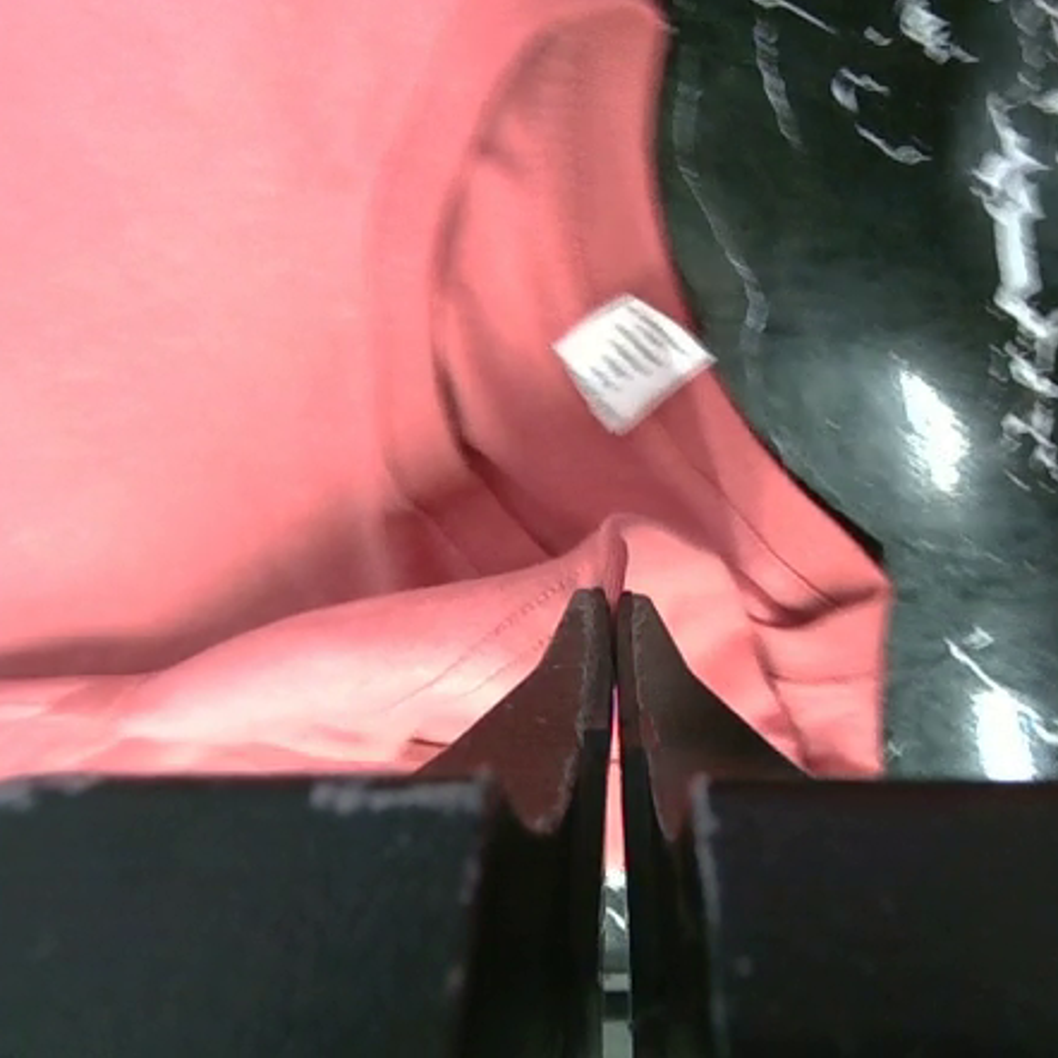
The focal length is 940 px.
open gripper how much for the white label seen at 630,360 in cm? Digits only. 3.0
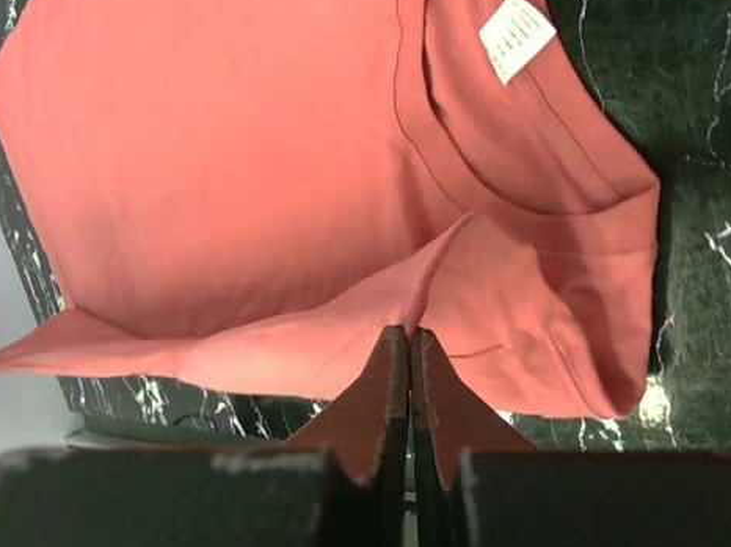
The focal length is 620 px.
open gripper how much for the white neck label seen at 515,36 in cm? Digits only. 3.0
